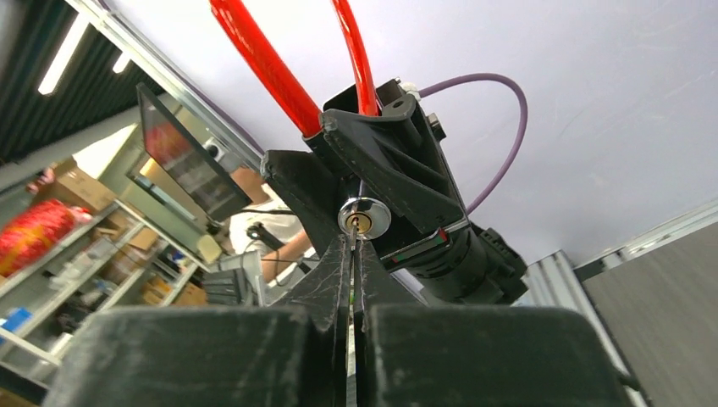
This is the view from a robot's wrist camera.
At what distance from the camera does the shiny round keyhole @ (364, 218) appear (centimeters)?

15.9

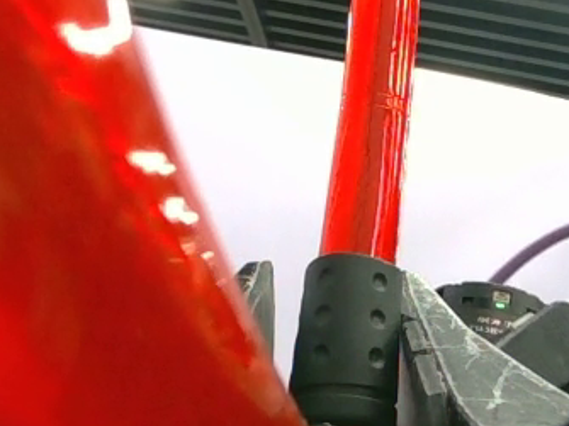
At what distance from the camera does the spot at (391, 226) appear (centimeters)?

12.7

